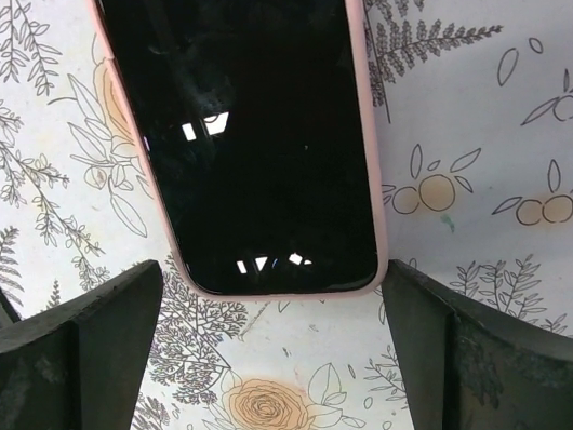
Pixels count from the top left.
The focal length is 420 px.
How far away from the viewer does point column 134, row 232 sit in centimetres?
16.6 centimeters.

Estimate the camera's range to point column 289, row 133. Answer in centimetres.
12.7 centimeters.

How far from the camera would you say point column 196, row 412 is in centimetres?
20.7 centimeters.

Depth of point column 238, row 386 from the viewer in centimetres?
19.3 centimeters.

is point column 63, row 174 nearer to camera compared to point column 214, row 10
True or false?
False.

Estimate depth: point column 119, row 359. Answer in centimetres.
11.0 centimeters.

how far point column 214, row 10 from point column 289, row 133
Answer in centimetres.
4.0 centimeters.

